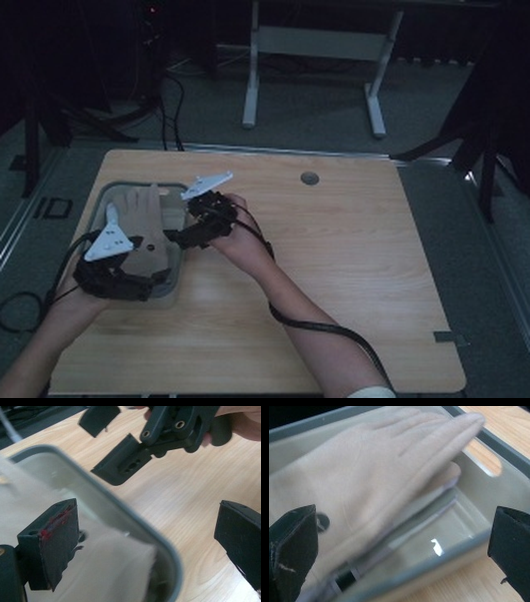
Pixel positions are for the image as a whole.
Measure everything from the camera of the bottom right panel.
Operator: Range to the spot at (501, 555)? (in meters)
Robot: 0.091 m.
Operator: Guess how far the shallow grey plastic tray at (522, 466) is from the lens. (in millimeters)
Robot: 201 mm.
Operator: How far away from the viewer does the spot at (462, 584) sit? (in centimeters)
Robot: 22.5 cm.
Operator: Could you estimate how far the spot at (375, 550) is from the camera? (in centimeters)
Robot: 23.0 cm.
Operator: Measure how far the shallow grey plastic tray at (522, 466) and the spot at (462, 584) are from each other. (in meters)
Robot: 0.119 m.
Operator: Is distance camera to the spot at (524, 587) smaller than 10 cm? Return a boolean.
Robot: True
